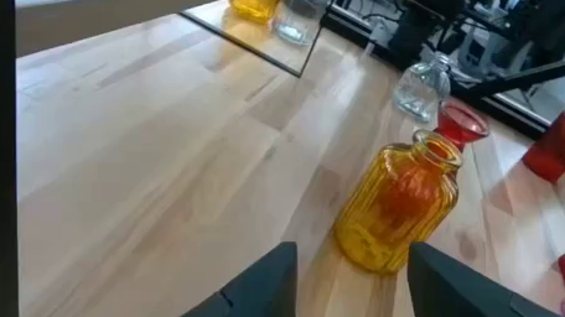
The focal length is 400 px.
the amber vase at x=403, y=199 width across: 58 mm
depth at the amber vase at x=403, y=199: 249 mm
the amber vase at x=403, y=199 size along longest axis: 102 mm
